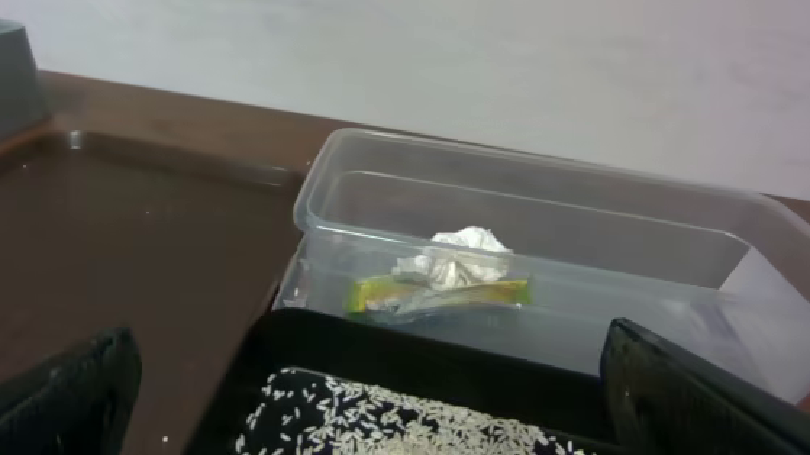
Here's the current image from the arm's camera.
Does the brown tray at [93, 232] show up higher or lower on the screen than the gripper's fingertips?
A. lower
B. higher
B.
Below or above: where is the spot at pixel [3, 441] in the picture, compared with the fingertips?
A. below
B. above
A.
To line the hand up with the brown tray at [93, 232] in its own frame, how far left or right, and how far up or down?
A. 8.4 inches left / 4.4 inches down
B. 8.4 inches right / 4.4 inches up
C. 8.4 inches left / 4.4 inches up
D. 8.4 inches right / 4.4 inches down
A.
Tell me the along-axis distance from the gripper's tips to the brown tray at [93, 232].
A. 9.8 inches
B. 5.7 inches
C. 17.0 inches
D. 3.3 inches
A.
